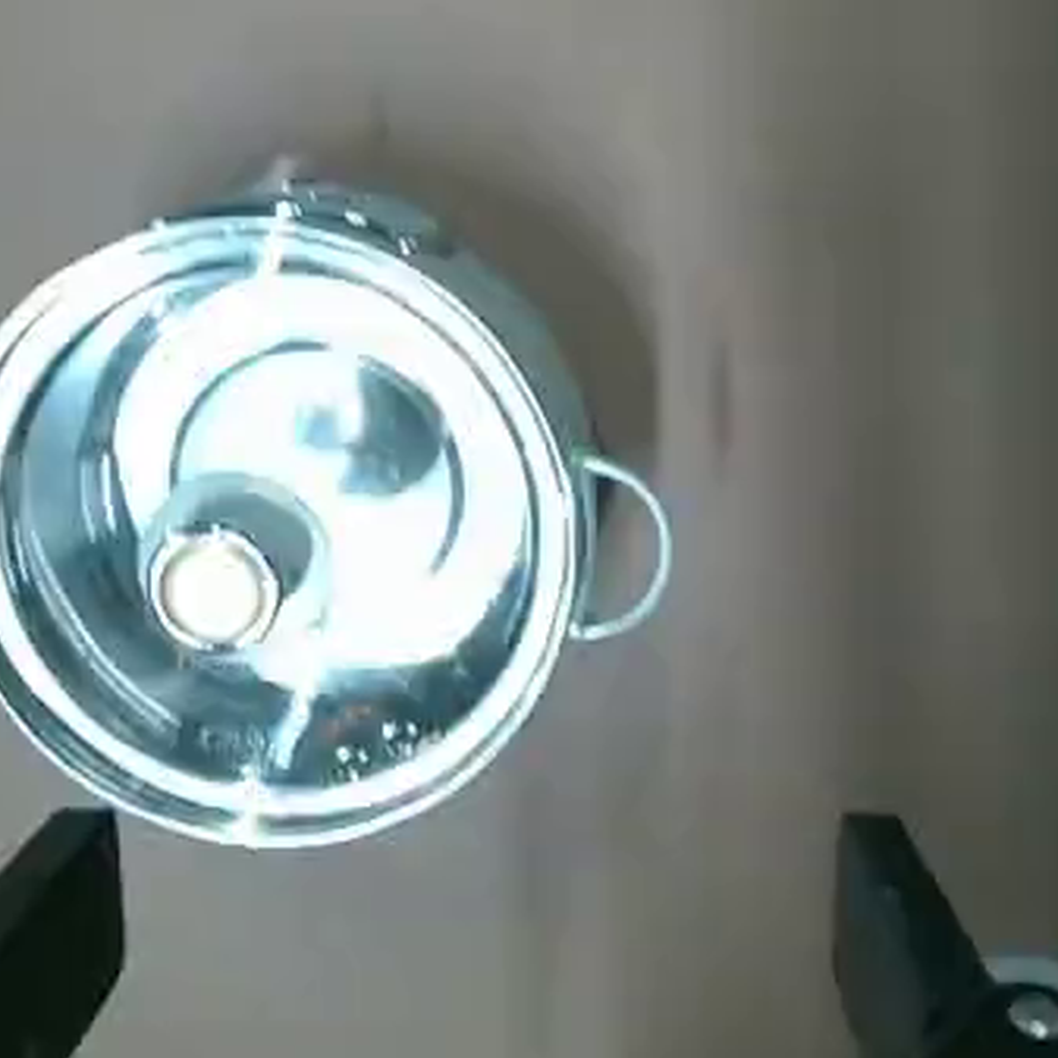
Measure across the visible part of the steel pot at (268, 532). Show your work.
Actual span: about 24.9 cm
Edge pixels: (48, 276), (499, 753)
Span in pixels = sqrt((499 - 48)^2 + (753 - 276)^2) = 656 px
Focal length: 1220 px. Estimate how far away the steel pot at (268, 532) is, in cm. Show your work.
Distance = focal length * actual span / span in pixels = 1220 * 24.9 / 656 = 46.3 cm
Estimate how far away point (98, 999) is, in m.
0.136
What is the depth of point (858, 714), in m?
0.598
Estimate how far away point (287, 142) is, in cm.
56.0
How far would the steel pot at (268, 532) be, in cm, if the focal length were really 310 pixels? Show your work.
Distance = focal length * actual span / span in pixels = 310 * 24.9 / 656 = 11.8 cm
